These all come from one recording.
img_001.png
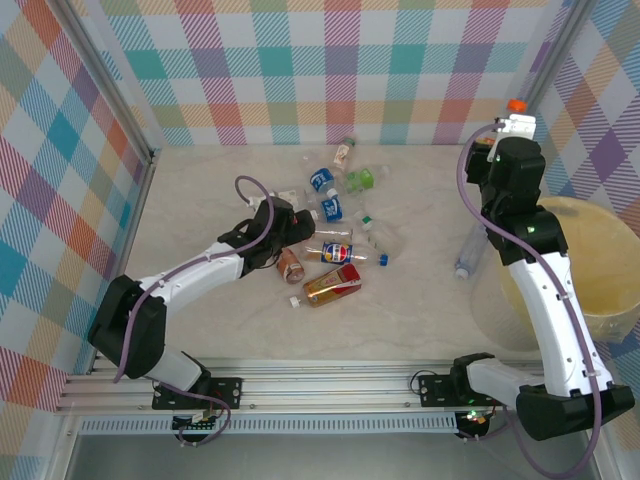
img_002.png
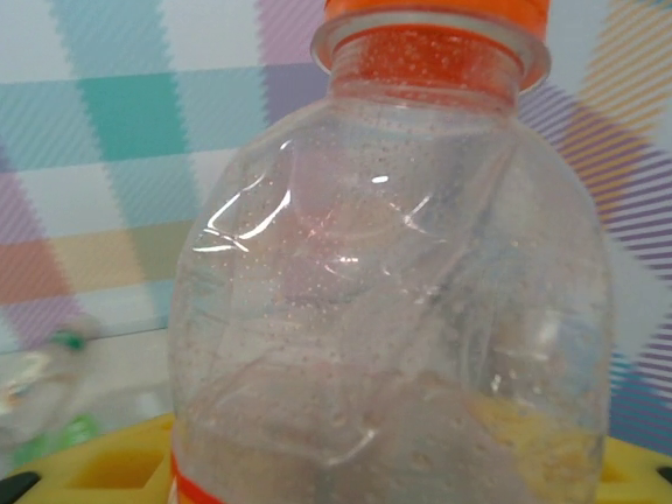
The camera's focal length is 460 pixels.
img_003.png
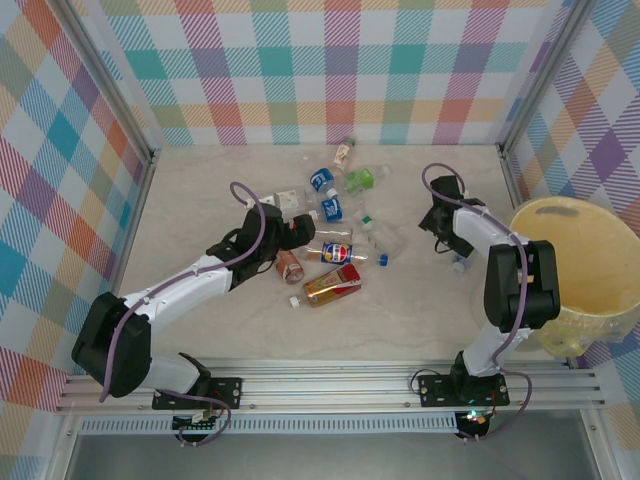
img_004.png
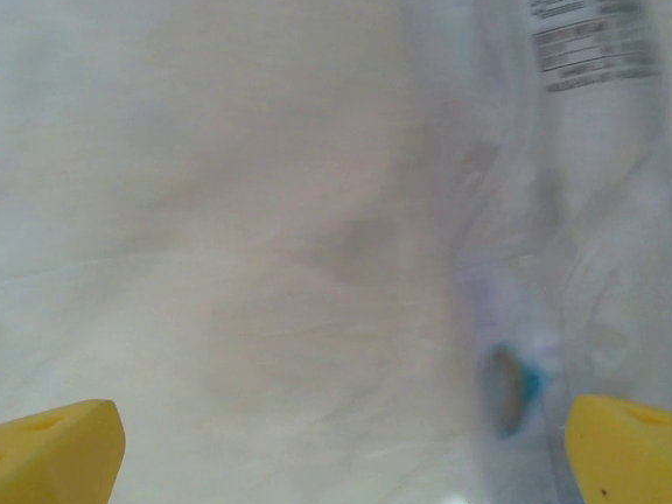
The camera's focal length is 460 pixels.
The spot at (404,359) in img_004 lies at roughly 0.145 m from the camera.
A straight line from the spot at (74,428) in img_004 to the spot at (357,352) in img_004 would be 0.086 m long.
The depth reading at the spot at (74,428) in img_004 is 0.077 m.
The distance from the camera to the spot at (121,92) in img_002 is 0.440 m.
